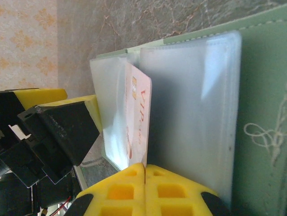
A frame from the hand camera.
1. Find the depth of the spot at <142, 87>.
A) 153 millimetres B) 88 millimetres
B
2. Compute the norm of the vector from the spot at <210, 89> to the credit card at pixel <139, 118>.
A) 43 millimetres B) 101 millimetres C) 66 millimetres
A
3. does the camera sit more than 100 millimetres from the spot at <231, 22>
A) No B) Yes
A
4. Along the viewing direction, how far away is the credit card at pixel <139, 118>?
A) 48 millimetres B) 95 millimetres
B
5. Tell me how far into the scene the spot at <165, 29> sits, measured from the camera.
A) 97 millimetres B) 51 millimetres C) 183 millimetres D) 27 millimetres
A
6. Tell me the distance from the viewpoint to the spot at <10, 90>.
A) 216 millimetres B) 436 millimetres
A
